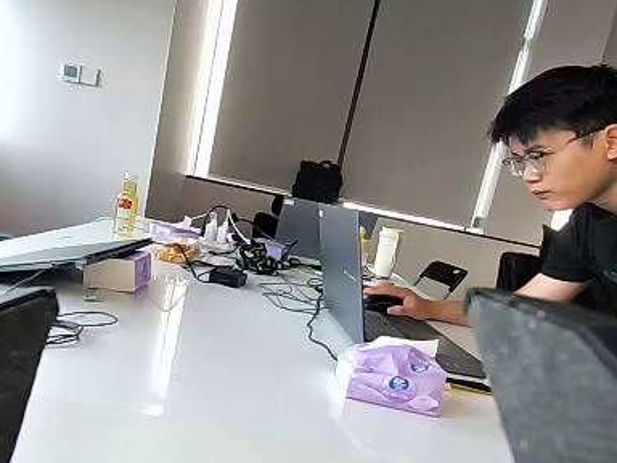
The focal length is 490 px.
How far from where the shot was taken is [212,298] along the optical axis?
36.92 inches

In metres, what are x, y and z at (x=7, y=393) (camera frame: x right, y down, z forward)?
(-0.051, 0.027, 0.077)

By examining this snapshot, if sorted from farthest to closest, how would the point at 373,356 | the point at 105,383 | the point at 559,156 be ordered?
the point at 559,156, the point at 373,356, the point at 105,383

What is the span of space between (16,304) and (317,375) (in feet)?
1.974

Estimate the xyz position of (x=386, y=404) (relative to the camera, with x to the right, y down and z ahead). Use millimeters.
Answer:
(96, 214, 593)

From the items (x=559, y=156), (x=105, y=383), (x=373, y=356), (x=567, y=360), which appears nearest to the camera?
(x=567, y=360)

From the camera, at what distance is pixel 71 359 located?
20.77 inches

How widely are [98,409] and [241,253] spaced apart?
83.6 cm

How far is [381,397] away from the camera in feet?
1.939

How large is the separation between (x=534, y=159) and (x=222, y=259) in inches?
29.84

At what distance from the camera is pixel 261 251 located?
1279 millimetres

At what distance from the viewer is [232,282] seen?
1080mm

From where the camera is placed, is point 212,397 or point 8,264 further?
point 8,264

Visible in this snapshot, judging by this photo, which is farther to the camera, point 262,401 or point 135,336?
point 135,336

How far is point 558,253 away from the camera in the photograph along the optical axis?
1.138 metres

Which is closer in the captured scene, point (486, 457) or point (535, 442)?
point (535, 442)

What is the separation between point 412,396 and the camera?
1.938 feet

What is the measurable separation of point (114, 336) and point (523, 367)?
0.631 m

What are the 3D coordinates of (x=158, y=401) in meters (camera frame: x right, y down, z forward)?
(-0.152, 0.172, 0.473)

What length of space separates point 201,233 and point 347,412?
41.78 inches

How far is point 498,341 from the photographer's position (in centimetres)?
8.9

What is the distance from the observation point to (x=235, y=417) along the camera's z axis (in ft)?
1.574

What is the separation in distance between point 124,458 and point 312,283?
0.933m
